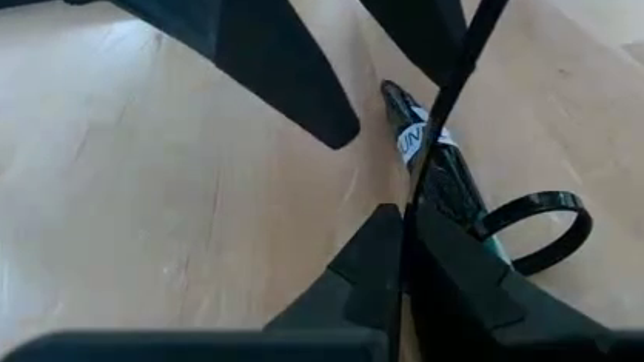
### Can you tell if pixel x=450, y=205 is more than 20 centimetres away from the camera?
Nope

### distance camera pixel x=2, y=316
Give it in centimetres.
12.3

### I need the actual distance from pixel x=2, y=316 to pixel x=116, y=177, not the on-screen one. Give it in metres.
0.047

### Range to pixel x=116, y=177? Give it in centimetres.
15.5

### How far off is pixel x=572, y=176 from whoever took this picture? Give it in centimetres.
12.0

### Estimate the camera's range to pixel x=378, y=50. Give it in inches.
7.5

